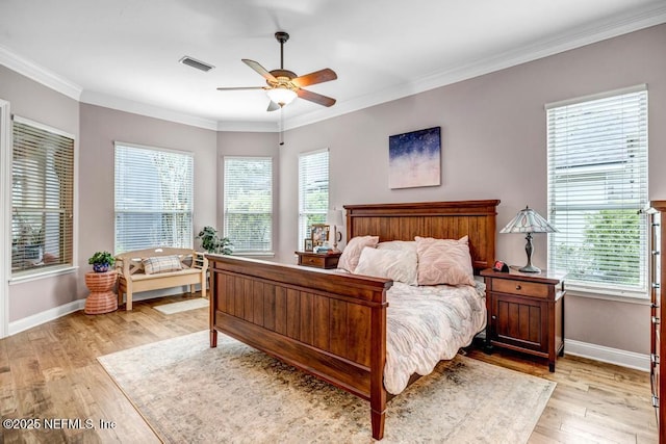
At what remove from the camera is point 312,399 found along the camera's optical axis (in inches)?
91.7

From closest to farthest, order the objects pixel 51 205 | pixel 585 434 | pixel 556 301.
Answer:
pixel 585 434
pixel 556 301
pixel 51 205

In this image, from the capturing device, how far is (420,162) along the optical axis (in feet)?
13.5

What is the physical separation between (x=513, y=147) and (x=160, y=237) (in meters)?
5.17

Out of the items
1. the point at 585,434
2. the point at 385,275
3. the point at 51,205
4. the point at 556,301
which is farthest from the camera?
the point at 51,205

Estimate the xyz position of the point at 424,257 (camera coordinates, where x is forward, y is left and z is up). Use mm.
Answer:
(3406, -926, -360)

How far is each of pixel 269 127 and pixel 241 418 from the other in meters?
4.95

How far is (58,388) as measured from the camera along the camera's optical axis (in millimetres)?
2494

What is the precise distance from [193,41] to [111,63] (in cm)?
124

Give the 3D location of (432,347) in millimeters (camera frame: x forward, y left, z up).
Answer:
(2314, -687, -871)

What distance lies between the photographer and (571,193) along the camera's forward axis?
3.14 meters

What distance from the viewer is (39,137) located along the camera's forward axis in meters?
4.02

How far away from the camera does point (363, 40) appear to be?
3.22 meters

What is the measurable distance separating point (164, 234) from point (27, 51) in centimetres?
285

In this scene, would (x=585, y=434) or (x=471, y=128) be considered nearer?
(x=585, y=434)

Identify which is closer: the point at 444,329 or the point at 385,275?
the point at 444,329

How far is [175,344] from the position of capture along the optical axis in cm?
338

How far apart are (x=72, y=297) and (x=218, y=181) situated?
2.74 meters

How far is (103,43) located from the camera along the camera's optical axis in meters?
3.30

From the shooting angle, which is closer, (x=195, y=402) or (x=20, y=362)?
(x=195, y=402)

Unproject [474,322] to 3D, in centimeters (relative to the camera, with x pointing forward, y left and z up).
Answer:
(299, -126, -90)

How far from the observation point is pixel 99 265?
4508mm

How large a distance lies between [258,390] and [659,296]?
2.51 meters
